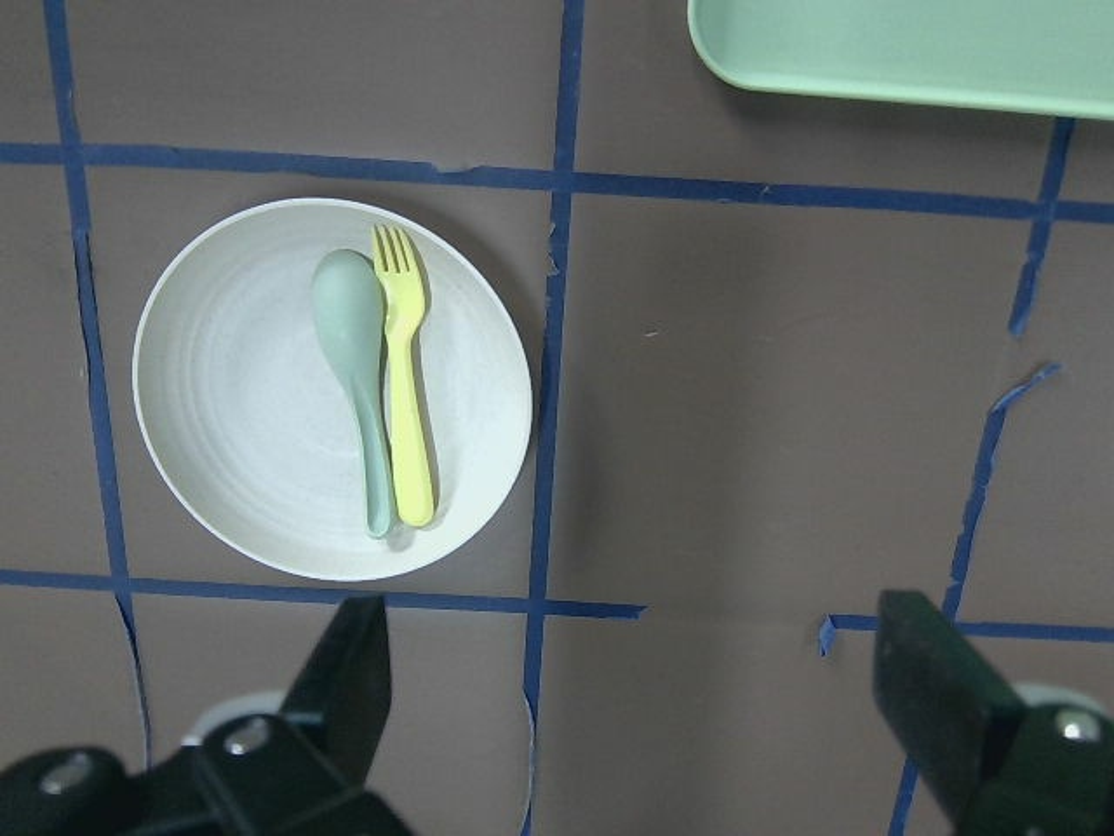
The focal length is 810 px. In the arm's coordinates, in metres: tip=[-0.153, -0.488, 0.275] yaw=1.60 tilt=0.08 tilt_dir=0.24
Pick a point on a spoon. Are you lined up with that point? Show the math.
Spoon: at (357, 357)
Spot straight below the gripper: (596, 342)
Error right in the picture ≈ -0.120 m
Error up in the picture ≈ -0.002 m
Picture right, in the arm's axes = (cos(yaw), sin(yaw)) = (cos(1.60), sin(1.60)) = (-0.029, 1.000)
Picture up, in the arm's axes = (-sin(yaw), cos(yaw)) = (-1.000, -0.029)
Move = error right · picture right + error up · picture up = -0.120 · (-0.029, 1.000) + (-0.002) · (-1.000, -0.029) = (0.005, -0.120) m
New position = tip + move = (-0.153, -0.488) + (0.005, -0.120) = (-0.148, -0.608) m
Distance to move = √(0.005² + (-0.120)²) = 0.120 m
Lined up (within 0.02 m)? 0.120 ≥ 0.02, so no
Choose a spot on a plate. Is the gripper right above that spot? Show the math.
Plate: at (246, 420)
Spot straight below the gripper: (596, 342)
Error right in the picture ≈ -0.186 m
Error up in the picture ≈ -0.039 m
Picture right, in the arm's axes = (cos(yaw), sin(yaw)) = (cos(1.60), sin(1.60)) = (-0.029, 1.000)
Picture up, in the arm's axes = (-sin(yaw), cos(yaw)) = (-1.000, -0.029)
Move = error right · picture right + error up · picture up = -0.186 · (-0.029, 1.000) + (-0.039) · (-1.000, -0.029) = (0.044, -0.185) m
New position = tip + move = (-0.153, -0.488) + (0.044, -0.185) = (-0.109, -0.673) m
Distance to move = √(0.044² + (-0.185)²) = 0.190 m
Lined up (within 0.02 m)? 0.190 ≥ 0.02, so no
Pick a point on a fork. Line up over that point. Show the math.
Fork: at (409, 401)
Spot straight below the gripper: (596, 342)
Error right in the picture ≈ -0.097 m
Error up in the picture ≈ -0.027 m
Picture right, in the arm's axes = (cos(yaw), sin(yaw)) = (cos(1.60), sin(1.60)) = (-0.029, 1.000)
Picture up, in the arm's axes = (-sin(yaw), cos(yaw)) = (-1.000, -0.029)
Move = error right · picture right + error up · picture up = -0.097 · (-0.029, 1.000) + (-0.027) · (-1.000, -0.029) = (0.030, -0.096) m
New position = tip + move = (-0.153, -0.488) + (0.030, -0.096) = (-0.123, -0.584) m
Distance to move = √(0.030² + (-0.096)²) = 0.101 m
Lined up already (within 0.02 m)? 0.101 ≥ 0.02, so no
